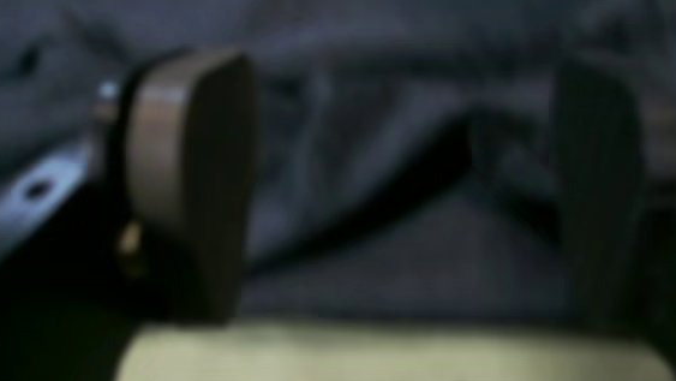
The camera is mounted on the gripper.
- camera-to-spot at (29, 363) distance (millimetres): 73
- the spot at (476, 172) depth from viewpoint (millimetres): 183
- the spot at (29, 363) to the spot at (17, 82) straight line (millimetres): 182
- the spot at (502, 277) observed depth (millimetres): 174
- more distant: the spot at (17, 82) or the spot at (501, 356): spot at (17, 82)
